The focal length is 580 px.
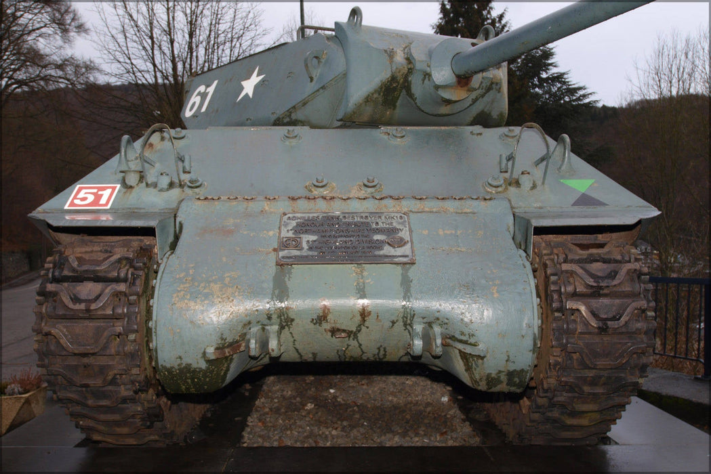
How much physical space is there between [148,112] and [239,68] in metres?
10.7

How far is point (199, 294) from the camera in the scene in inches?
116

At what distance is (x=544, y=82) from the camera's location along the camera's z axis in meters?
19.4

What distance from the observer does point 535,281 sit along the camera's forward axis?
3186 millimetres

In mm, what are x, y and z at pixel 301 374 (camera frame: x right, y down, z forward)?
(-514, 1323, 5605)

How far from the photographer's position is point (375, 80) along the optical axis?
4.29m

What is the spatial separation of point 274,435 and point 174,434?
81 cm

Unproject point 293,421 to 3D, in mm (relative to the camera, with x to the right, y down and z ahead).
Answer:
(-476, 1409, 4457)

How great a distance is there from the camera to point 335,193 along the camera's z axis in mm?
3582

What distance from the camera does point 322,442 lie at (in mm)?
4074

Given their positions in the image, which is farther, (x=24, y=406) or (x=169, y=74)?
(x=169, y=74)

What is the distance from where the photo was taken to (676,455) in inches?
140

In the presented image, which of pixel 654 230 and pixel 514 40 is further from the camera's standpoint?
pixel 654 230

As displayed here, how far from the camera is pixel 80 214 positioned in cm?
335

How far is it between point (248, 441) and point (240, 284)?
1.63m

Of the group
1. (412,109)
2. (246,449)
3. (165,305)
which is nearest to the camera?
(165,305)

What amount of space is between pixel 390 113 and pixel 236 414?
103 inches

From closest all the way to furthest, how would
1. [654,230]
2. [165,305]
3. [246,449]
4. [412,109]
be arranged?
[165,305], [246,449], [412,109], [654,230]

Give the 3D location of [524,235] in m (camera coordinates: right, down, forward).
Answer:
(0.96, -0.01, 3.32)

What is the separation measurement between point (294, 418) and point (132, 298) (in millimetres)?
2036

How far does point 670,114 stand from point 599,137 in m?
6.46

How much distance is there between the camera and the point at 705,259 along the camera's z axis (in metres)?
12.1

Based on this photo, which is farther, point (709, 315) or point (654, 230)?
point (654, 230)
